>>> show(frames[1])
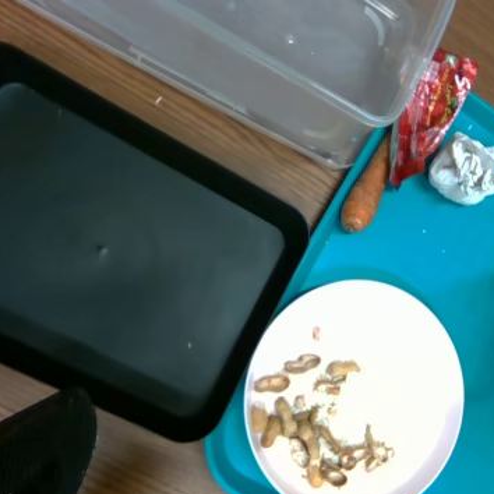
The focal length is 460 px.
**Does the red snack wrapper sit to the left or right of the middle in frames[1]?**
right

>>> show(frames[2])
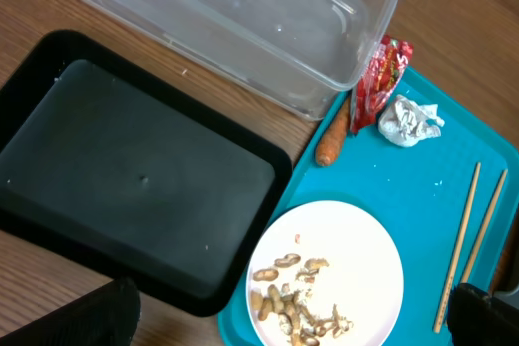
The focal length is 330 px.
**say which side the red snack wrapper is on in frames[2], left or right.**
right

